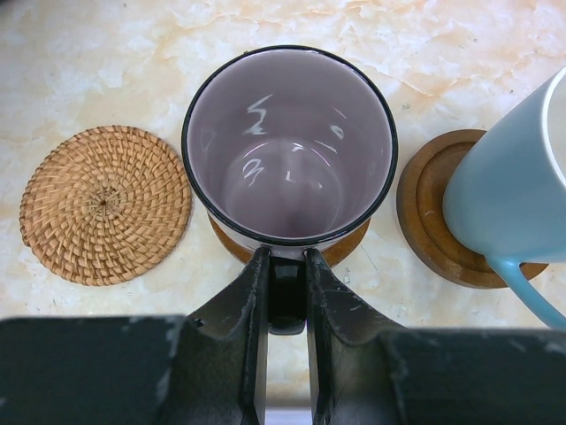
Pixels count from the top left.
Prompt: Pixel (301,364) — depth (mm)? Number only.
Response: 206

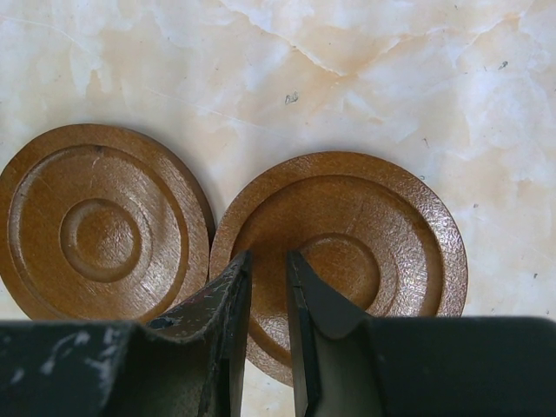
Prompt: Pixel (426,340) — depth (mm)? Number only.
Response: 32

